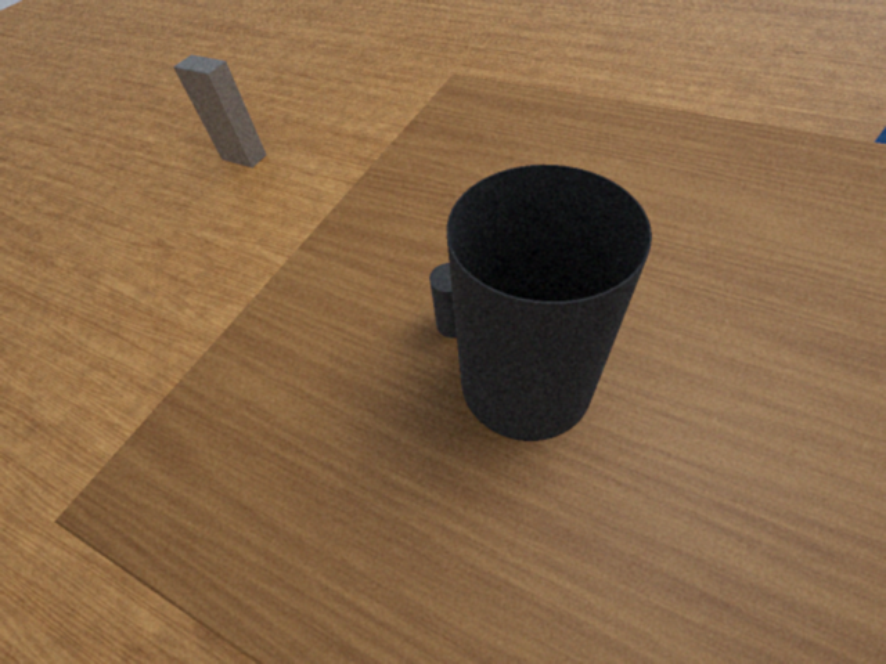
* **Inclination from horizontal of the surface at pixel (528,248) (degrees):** 90
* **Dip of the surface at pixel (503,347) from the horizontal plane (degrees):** 90
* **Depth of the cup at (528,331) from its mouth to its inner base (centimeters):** 14
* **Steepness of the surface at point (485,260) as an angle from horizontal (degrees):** 90
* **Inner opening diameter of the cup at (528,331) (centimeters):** 9
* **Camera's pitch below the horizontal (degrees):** 54
